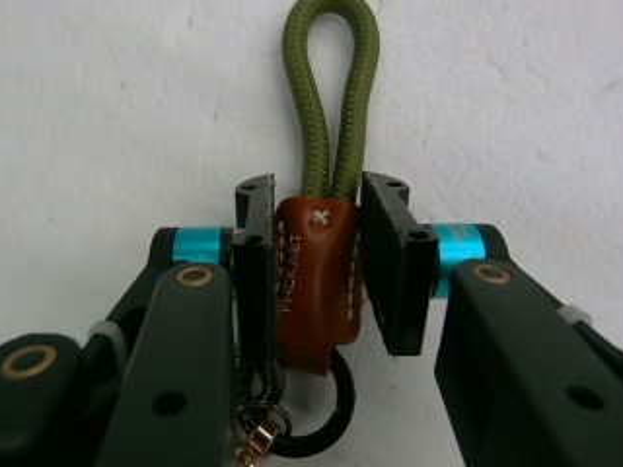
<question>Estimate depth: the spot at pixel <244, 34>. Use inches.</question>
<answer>around 4.9 in</answer>
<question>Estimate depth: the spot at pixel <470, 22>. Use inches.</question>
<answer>around 5.1 in</answer>
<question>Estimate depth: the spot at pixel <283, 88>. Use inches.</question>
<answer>around 4.8 in</answer>
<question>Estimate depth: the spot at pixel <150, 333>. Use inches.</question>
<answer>around 2.3 in</answer>
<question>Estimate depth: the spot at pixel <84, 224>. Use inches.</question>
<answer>around 4.3 in</answer>
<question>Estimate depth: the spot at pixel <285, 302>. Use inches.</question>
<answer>around 3.6 in</answer>
